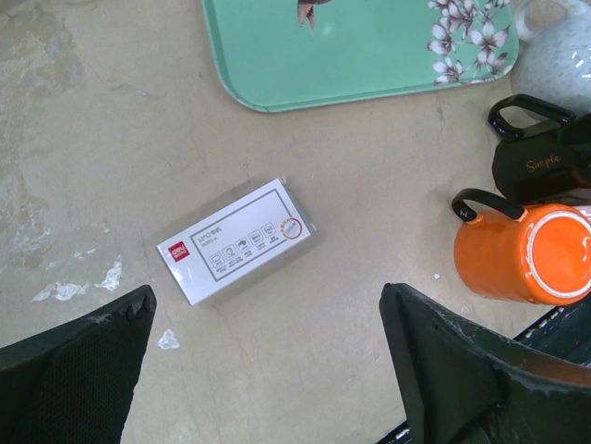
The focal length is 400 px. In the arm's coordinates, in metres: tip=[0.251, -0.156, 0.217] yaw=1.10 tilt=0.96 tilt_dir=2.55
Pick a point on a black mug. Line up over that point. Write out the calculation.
Black mug: pixel (563, 157)
Spot straight below the gripper: (246, 282)
Error right in the image ≈ 0.253 m
Error up in the image ≈ 0.104 m
Image right, in the arm's axes = (cos(yaw), sin(yaw)) = (cos(1.10), sin(1.10)) = (0.454, 0.891)
Image up, in the arm's axes = (-sin(yaw), cos(yaw)) = (-0.891, 0.454)
Move = error right × image right + error up × image up = 0.253 × (0.454, 0.891) + 0.104 × (-0.891, 0.454) = (0.022, 0.273) m
New position = tip + move = (0.251, -0.156) + (0.022, 0.273) = (0.273, 0.117) m
Length of the move = √(0.022² + 0.273²) = 0.274 m
Lined up already (within 0.02 m)? 0.274 ≥ 0.02, so no
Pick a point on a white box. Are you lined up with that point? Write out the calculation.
White box: pixel (257, 228)
Spot straight below the gripper: (246, 282)
Error right in the image ≈ 0.006 m
Error up in the image ≈ 0.043 m
Image right, in the arm's axes = (cos(yaw), sin(yaw)) = (cos(1.10), sin(1.10)) = (0.454, 0.891)
Image up, in the arm's axes = (-sin(yaw), cos(yaw)) = (-0.891, 0.454)
Move = error right × image right + error up × image up = 0.006 × (0.454, 0.891) + 0.043 × (-0.891, 0.454) = (-0.036, 0.025) m
New position = tip + move = (0.251, -0.156) + (-0.036, 0.025) = (0.215, -0.131) m
Length of the move = √((-0.036)² + 0.025²) = 0.044 m
Lined up (within 0.02 m)? 0.044 ≥ 0.02, so no
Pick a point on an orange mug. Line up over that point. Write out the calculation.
Orange mug: pixel (525, 249)
Spot straight below the gripper: (246, 282)
Error right in the image ≈ 0.212 m
Error up in the image ≈ 0.028 m
Image right, in the arm's axes = (cos(yaw), sin(yaw)) = (cos(1.10), sin(1.10)) = (0.454, 0.891)
Image up, in the arm's axes = (-sin(yaw), cos(yaw)) = (-0.891, 0.454)
Move = error right × image right + error up × image up = 0.212 × (0.454, 0.891) + 0.028 × (-0.891, 0.454) = (0.071, 0.202) m
New position = tip + move = (0.251, -0.156) + (0.071, 0.202) = (0.322, 0.046) m
Length of the move = √(0.071² + 0.202²) = 0.214 m
Lined up already (within 0.02 m)? 0.214 ≥ 0.02, so no
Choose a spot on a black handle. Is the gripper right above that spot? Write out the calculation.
Black handle: pixel (520, 101)
Spot straight below the gripper: (246, 282)
Error right in the image ≈ 0.238 m
Error up in the image ≈ 0.164 m
Image right, in the arm's axes = (cos(yaw), sin(yaw)) = (cos(1.10), sin(1.10)) = (0.454, 0.891)
Image up, in the arm's axes = (-sin(yaw), cos(yaw)) = (-0.891, 0.454)
Move = error right × image right + error up × image up = 0.238 × (0.454, 0.891) + 0.164 × (-0.891, 0.454) = (-0.038, 0.287) m
New position = tip + move = (0.251, -0.156) + (-0.038, 0.287) = (0.213, 0.131) m
Length of the move = √((-0.038)² + 0.287²) = 0.290 m
Lined up (within 0.02 m)? 0.290 ≥ 0.02, so no
